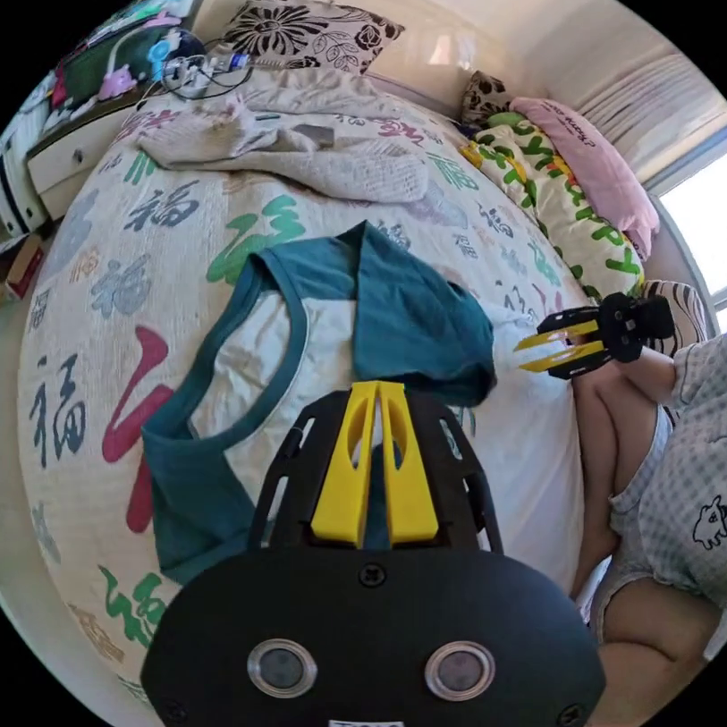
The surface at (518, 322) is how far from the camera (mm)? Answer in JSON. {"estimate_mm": 422}
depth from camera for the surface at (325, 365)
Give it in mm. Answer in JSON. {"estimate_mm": 265}
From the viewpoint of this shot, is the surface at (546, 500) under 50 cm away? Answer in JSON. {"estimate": true}
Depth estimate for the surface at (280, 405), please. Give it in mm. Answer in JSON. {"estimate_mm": 223}
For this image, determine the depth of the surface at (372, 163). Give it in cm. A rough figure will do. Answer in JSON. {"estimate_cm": 36}
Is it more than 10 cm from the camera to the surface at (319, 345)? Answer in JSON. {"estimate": true}
